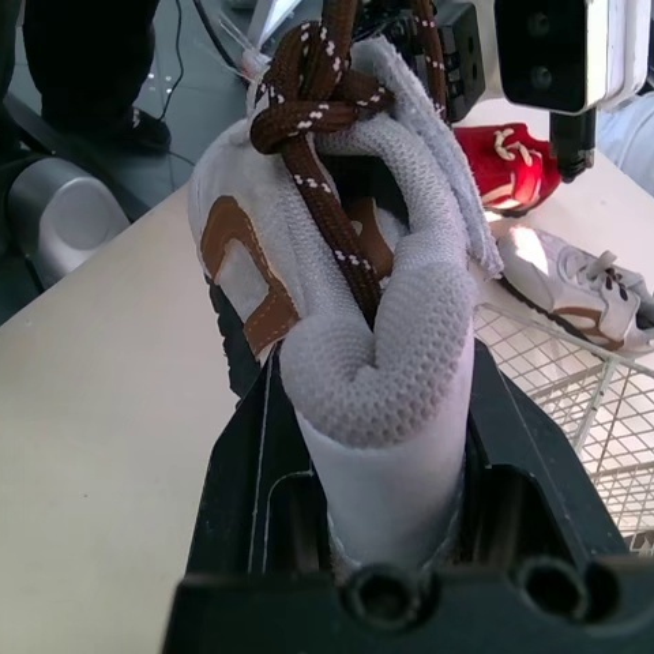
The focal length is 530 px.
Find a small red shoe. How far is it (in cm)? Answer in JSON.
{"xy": [512, 164], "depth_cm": 45.1}
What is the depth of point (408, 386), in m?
0.055
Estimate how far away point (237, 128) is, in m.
0.091
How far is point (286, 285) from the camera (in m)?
0.074
